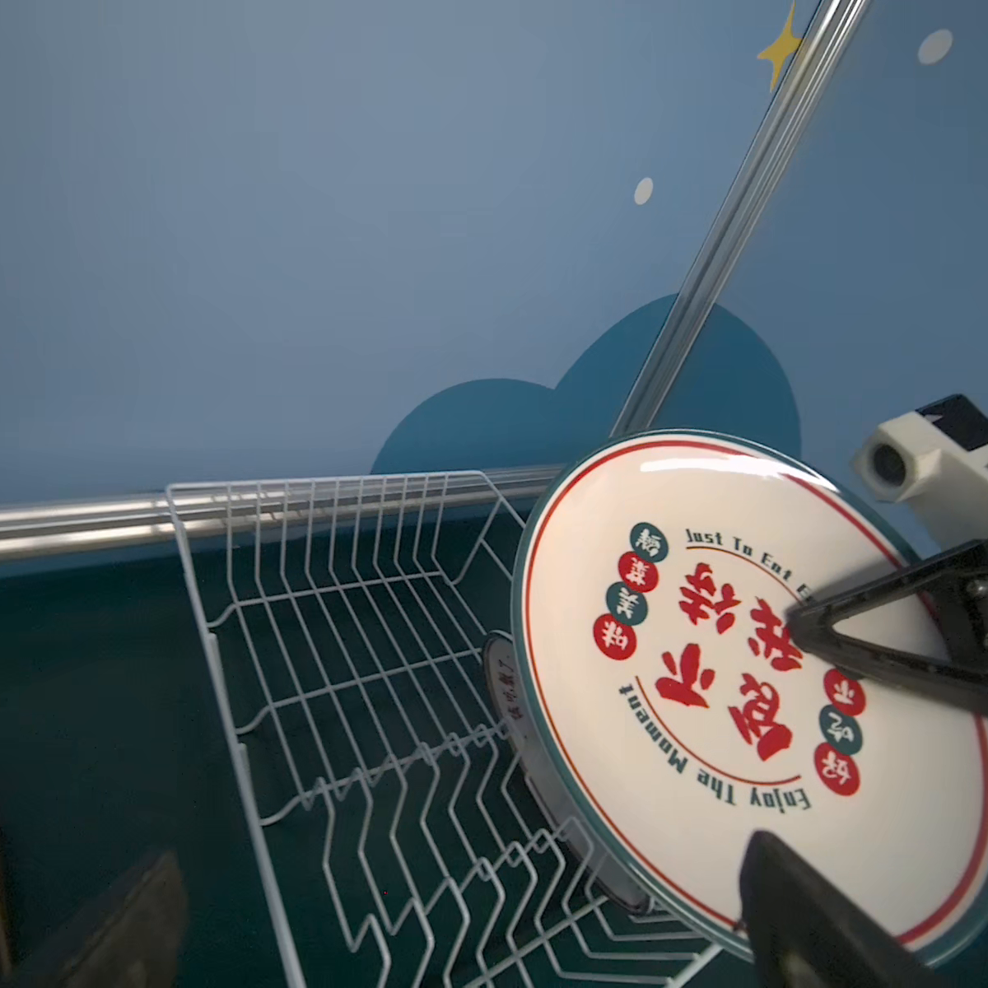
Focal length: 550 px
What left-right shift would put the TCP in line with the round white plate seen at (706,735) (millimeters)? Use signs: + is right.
95

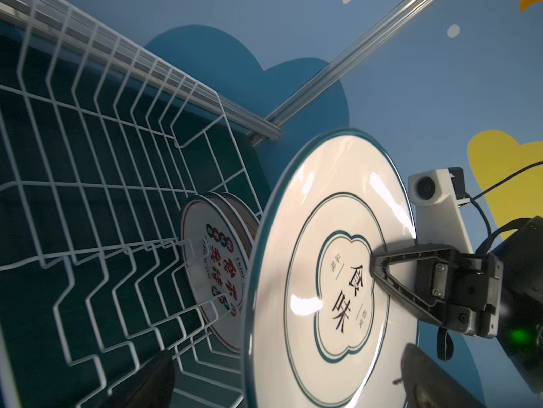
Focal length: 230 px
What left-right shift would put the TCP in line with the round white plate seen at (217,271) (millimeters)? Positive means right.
-93

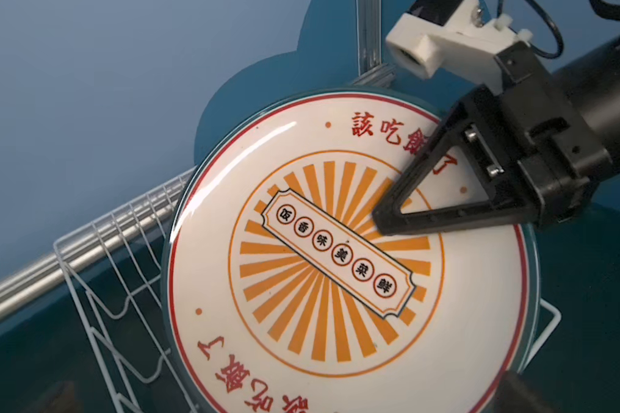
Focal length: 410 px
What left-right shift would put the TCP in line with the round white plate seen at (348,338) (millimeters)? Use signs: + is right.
36

